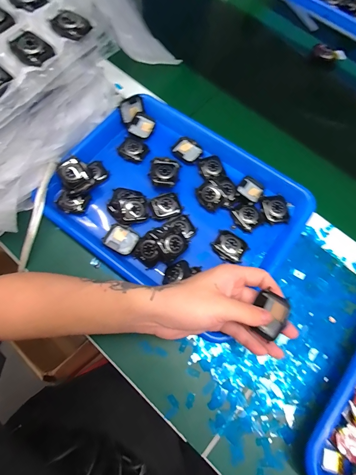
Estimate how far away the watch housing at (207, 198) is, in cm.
37.6
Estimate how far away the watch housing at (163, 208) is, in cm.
37.3
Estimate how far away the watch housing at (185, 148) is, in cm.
41.4
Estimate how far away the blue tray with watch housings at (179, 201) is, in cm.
37.3
